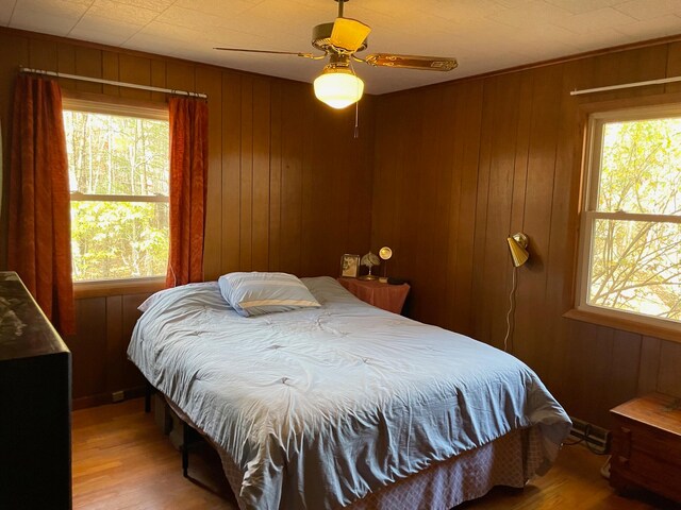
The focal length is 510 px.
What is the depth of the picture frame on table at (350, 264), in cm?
439.8
